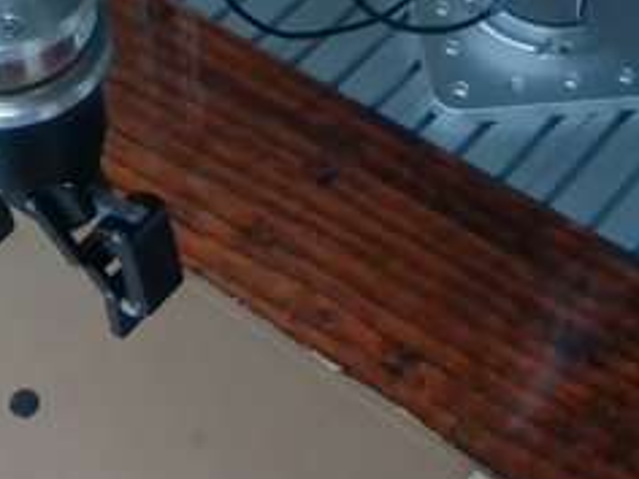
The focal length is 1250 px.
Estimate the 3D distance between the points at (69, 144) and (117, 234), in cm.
4.3
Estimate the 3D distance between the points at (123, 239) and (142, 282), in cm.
3.0
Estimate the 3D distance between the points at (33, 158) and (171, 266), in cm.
8.9
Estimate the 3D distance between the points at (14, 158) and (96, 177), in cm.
4.8
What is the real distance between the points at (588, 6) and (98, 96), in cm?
52.0
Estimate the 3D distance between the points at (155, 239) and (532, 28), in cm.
55.0
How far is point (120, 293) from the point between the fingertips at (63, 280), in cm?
7.2
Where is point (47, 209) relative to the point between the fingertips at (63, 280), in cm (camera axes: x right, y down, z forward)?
0.9, -2.4, -8.6
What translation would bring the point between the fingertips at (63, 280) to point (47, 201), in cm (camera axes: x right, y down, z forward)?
0.8, -2.8, -8.5
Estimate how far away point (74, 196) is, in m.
0.548
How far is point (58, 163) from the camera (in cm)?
52.7
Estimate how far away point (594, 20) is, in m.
0.927
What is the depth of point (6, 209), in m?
0.653
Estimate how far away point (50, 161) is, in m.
0.524
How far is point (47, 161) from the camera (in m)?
0.523
